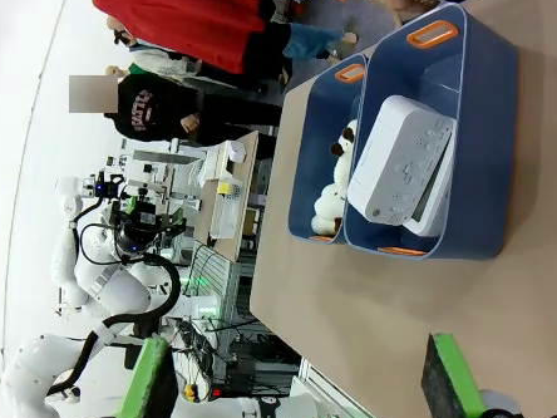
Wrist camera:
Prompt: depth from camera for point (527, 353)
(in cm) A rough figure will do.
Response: 38 cm

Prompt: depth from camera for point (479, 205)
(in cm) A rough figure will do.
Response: 42 cm

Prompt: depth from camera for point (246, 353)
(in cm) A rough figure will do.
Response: 258 cm

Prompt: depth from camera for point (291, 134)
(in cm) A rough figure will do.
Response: 110 cm

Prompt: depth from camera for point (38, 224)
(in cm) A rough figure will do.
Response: 328 cm

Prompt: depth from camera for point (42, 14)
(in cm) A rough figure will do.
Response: 319 cm

